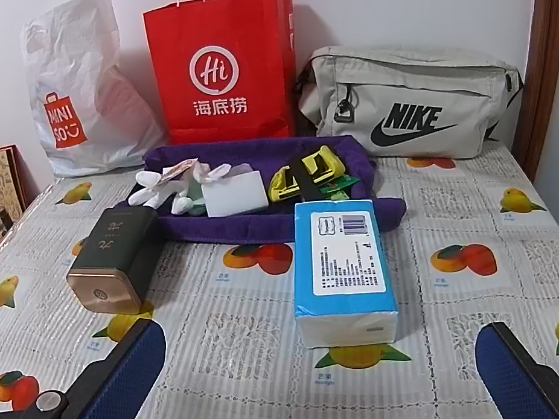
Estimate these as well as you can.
object width the blue tissue pack: 87 mm
the blue tissue pack depth value: 312 mm
